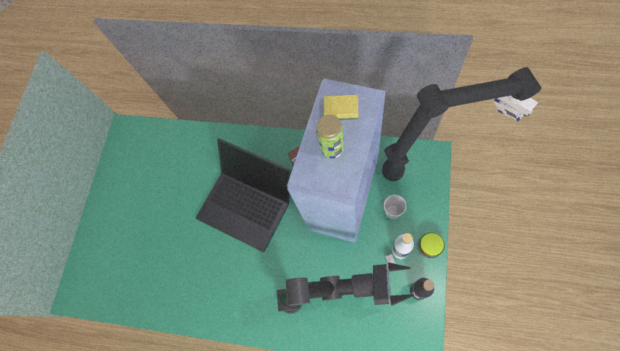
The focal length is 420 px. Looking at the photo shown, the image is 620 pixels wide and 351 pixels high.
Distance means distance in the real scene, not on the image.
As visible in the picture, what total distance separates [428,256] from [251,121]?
1.287 m

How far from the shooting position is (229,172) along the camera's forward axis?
163.1cm

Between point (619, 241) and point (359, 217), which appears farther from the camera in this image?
point (619, 241)

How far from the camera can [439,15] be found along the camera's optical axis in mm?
2532

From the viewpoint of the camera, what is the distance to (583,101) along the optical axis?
225.1cm

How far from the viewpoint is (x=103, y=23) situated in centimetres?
166.6

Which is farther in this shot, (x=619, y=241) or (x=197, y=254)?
(x=619, y=241)

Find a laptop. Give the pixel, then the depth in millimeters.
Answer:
[246,196], 1614 millimeters

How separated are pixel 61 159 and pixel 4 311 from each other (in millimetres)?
537

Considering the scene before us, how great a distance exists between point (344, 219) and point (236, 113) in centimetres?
125.0

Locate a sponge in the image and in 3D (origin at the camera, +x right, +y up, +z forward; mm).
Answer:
(341, 106), at (84, 183, 1113)

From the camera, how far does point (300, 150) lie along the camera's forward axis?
1.116 m

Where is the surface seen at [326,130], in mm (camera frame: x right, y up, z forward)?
(38, 104, 976)

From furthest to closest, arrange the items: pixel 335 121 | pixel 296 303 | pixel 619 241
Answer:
pixel 619 241 → pixel 296 303 → pixel 335 121

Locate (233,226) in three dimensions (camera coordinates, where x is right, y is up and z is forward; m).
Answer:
(-0.287, -0.191, 1.581)

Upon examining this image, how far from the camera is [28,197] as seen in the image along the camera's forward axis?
141.2 cm

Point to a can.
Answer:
(431, 245)

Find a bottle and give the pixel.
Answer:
(403, 246)

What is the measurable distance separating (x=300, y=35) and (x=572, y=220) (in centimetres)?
159.1

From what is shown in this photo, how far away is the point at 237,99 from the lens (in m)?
2.116

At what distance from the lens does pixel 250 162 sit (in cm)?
152.3
